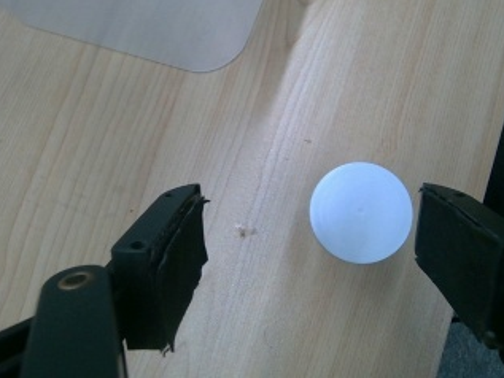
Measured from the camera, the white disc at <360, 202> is 13.9 centimeters away.
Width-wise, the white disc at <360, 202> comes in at 4.0 centimeters.
